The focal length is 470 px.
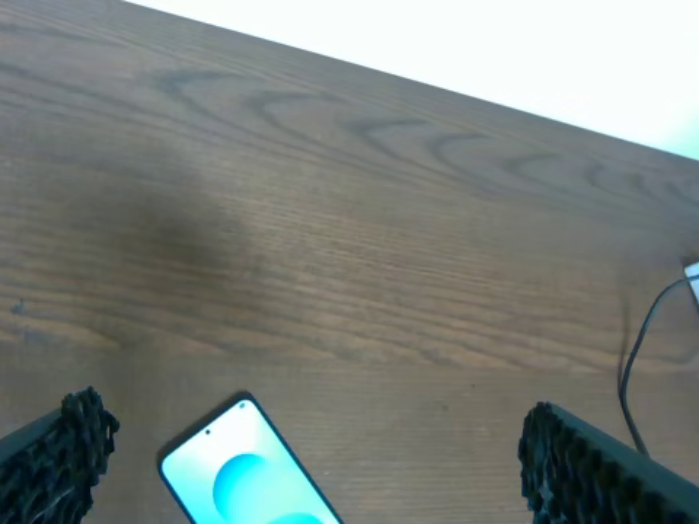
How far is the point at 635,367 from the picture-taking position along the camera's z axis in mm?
511

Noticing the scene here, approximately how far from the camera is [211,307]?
352 mm

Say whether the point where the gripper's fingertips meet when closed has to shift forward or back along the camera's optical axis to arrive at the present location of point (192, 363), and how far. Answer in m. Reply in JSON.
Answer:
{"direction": "forward", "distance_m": 0.234}

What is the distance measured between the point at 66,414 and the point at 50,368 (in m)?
0.25

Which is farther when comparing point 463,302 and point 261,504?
point 463,302

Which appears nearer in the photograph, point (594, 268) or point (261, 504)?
point (261, 504)

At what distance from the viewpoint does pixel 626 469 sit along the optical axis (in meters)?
0.07

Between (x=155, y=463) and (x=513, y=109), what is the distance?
58.8 cm

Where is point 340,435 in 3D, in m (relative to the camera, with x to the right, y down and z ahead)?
(-0.008, 0.128, 0.349)

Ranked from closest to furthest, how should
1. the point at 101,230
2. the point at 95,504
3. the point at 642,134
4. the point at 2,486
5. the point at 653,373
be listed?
the point at 2,486, the point at 95,504, the point at 101,230, the point at 653,373, the point at 642,134

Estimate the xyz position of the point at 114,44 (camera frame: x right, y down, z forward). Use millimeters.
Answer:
(-220, -203, 423)

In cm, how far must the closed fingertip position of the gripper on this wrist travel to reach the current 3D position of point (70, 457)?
4.6

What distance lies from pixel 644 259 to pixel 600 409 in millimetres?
236

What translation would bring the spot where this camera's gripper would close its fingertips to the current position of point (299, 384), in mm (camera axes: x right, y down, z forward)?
(-30, 59, 259)

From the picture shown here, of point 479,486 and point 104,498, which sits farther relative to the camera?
point 479,486

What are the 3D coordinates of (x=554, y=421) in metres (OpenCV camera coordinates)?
(0.039, 0.031, 0.094)

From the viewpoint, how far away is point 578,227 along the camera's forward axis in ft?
1.91

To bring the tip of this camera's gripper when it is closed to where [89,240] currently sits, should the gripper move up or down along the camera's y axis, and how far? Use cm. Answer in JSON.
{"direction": "up", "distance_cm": 4.9}

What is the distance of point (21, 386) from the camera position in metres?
0.28

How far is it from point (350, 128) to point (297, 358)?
25.8cm

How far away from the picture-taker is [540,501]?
99mm

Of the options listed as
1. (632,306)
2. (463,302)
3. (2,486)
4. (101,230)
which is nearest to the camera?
(2,486)

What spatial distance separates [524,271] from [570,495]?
1.463 ft

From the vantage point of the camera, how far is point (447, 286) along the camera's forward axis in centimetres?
45.7

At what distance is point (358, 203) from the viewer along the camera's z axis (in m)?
0.46

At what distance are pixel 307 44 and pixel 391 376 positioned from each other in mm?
370

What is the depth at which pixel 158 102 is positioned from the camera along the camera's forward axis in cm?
41.5
